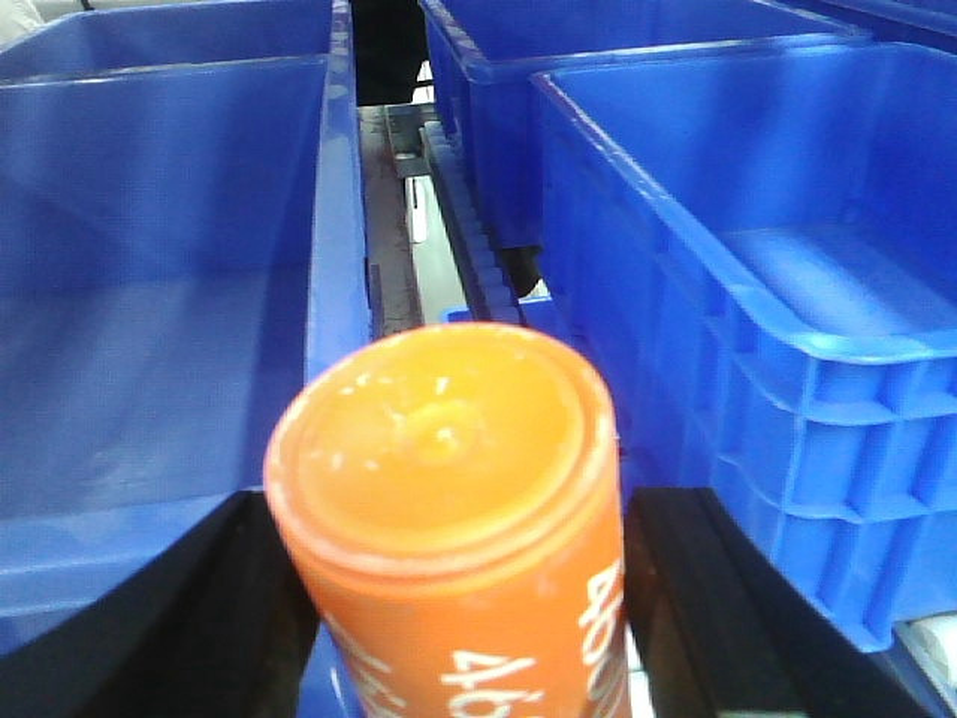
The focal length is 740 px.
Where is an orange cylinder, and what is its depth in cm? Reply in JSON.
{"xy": [450, 465], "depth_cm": 8.9}
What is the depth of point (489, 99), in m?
0.60
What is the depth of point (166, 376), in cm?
51.7
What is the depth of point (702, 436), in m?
0.33
